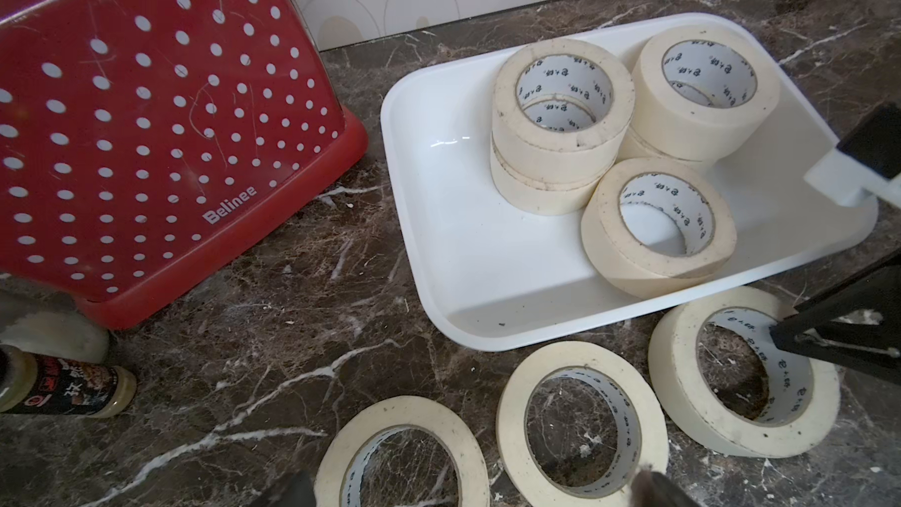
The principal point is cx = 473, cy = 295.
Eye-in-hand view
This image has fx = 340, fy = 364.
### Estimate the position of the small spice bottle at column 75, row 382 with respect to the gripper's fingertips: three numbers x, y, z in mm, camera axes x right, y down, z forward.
(-280, 5, 140)

